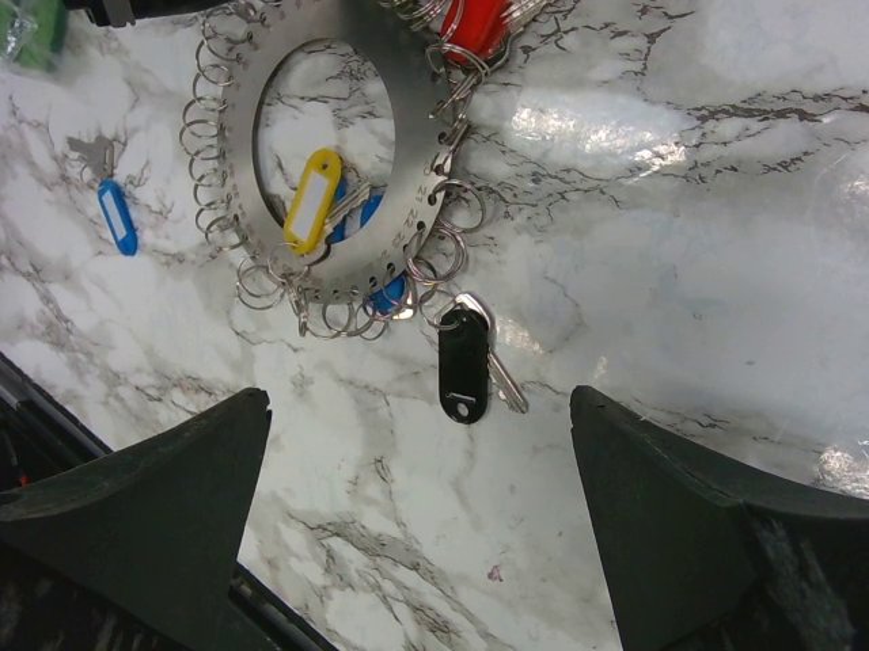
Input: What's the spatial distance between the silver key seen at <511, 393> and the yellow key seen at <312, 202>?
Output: 0.119 m
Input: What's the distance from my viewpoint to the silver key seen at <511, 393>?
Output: 0.211 m
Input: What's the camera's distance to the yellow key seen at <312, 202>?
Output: 0.234 m
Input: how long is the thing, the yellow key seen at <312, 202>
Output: 0.048 m
